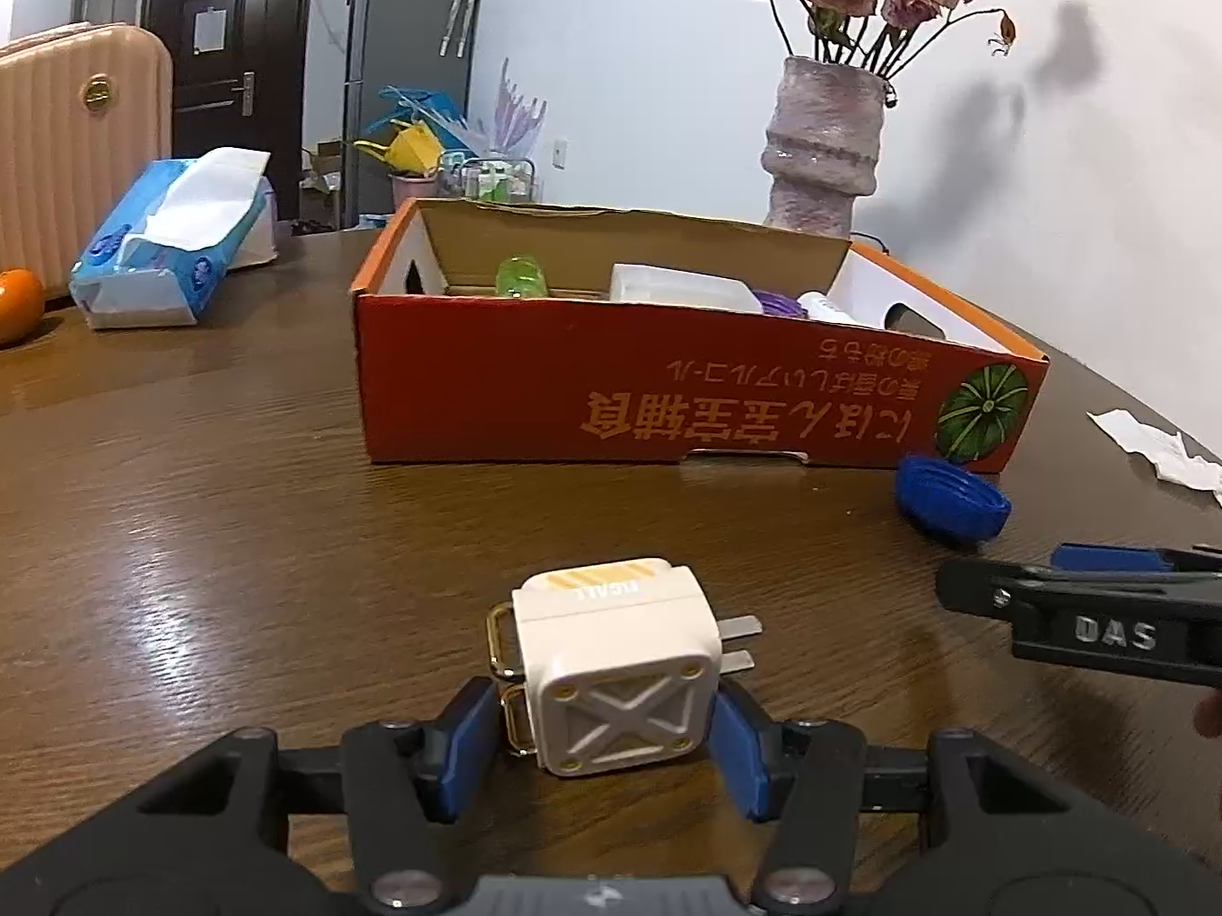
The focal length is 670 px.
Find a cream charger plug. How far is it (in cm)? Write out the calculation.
Position in the image: (616, 666)
Endpoints: (523, 682), (723, 646)
Apparent span = sqrt((723 - 523)^2 + (682 - 646)^2) = 203 px
Actual span: about 4.1 cm
Depth = focal length * actual span / apparent span = 670 * 4.1 / 203 = 13.5 cm
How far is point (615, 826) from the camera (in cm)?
14.6
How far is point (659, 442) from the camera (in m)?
0.270
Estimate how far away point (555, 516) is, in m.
0.243
